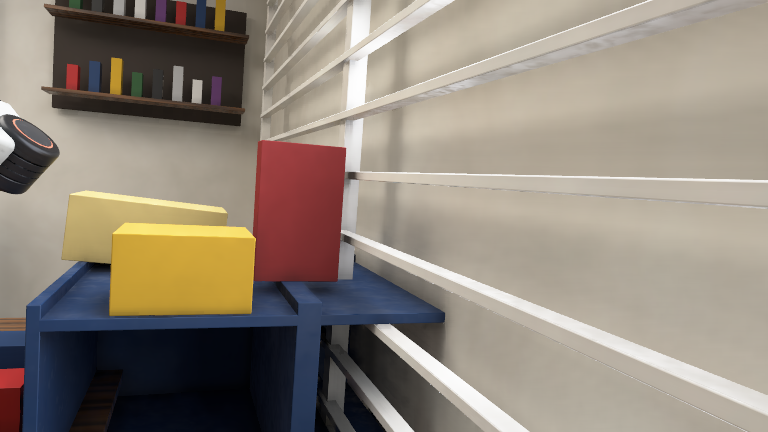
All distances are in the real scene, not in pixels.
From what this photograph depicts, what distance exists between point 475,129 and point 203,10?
254.2cm

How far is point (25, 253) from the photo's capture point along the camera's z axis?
2.985 m

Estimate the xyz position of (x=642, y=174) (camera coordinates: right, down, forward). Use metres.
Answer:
(0.262, -0.042, 0.554)

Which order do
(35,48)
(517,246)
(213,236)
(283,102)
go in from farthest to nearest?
(35,48), (283,102), (213,236), (517,246)

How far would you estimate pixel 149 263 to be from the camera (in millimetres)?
793

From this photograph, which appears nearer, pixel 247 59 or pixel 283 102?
pixel 283 102

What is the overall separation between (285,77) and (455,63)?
1895mm

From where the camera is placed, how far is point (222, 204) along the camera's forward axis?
10.869 feet

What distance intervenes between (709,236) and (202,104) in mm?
2841

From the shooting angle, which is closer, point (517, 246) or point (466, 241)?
point (517, 246)

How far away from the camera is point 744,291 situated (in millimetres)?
448

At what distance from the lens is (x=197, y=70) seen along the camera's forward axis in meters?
3.138

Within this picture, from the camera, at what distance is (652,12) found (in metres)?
0.386

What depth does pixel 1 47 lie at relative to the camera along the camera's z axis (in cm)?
287.1

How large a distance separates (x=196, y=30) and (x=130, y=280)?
2.464 meters

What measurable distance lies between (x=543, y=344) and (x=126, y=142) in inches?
117.83

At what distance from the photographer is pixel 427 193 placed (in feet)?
3.431

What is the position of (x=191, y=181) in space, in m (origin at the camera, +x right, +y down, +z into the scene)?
(-1.143, -0.205, 3.242)

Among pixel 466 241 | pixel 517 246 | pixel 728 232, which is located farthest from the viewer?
pixel 466 241

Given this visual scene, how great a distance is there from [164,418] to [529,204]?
36.94 inches

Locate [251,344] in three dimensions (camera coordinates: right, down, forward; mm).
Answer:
(-337, 327, 1388)

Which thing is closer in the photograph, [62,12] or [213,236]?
[213,236]

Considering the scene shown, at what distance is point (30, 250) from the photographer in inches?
117.78
